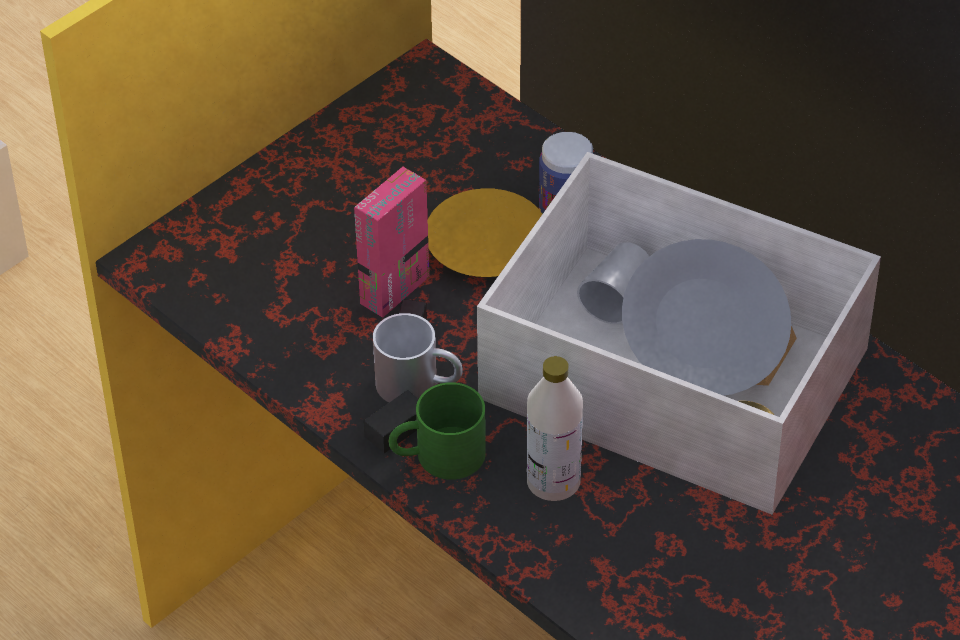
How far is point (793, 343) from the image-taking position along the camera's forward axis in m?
3.363

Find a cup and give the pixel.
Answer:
(610, 282)

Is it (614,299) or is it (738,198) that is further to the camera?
(738,198)

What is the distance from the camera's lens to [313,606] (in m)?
4.115

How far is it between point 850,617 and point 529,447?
427 millimetres

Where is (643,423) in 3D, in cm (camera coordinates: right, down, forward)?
(19.7, 12.4, 320.2)

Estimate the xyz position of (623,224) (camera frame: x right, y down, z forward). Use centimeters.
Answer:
(18.5, -12.3, 343.1)

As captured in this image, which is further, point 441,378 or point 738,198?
point 738,198

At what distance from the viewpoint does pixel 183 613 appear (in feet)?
13.480

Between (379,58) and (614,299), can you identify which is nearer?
(614,299)

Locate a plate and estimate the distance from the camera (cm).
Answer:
[707, 315], 329.3 cm

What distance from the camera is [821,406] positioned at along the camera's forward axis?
3243 millimetres

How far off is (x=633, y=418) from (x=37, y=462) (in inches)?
56.43

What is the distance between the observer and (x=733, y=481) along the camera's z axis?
10.480 ft

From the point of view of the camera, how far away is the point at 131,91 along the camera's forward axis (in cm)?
336.2

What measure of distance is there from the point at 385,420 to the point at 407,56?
69.9 centimetres

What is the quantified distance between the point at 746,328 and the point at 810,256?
0.121 metres

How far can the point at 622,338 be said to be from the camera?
3.391 meters

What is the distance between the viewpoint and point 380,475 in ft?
10.656
